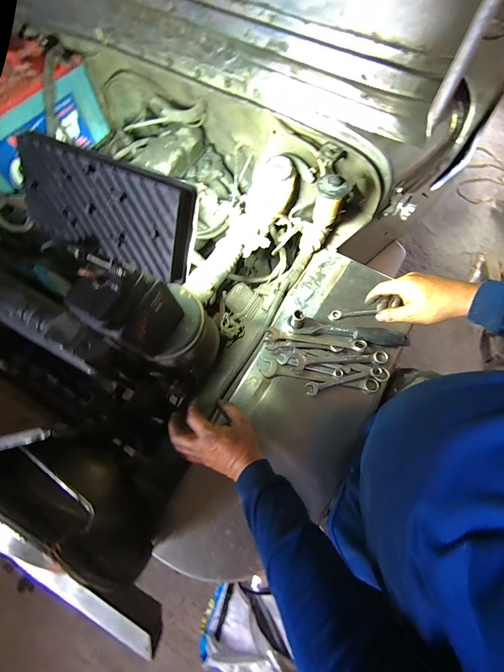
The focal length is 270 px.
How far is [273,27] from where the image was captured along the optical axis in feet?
1.64

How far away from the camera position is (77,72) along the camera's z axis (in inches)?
27.77

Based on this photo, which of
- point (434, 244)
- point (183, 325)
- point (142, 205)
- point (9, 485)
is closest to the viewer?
point (142, 205)

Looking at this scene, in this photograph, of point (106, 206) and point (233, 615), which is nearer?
point (106, 206)

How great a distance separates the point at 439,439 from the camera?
247 mm

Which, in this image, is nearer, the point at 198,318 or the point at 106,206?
the point at 106,206

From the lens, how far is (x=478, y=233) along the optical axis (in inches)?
64.20

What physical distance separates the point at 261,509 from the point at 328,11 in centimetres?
79.4

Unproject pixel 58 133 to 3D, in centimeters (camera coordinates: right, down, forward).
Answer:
(-48.2, -50.3, 68.3)

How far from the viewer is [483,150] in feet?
6.08

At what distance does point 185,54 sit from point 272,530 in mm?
892

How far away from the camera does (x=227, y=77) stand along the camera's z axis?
1.881 feet

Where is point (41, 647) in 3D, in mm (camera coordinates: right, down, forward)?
(-747, 1107, 976)

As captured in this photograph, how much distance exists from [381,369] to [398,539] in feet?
1.06

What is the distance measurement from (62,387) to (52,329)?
510 millimetres

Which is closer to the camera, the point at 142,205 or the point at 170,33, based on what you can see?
the point at 142,205

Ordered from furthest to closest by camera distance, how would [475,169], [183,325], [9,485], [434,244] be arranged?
1. [475,169]
2. [434,244]
3. [183,325]
4. [9,485]

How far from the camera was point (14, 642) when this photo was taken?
100.0cm

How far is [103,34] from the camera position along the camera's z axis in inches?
24.72

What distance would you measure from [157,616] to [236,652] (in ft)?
1.70

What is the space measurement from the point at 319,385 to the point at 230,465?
22.1cm

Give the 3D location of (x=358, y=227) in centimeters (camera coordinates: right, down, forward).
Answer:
(25.1, -25.6, 64.9)

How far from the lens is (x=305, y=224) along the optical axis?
609mm
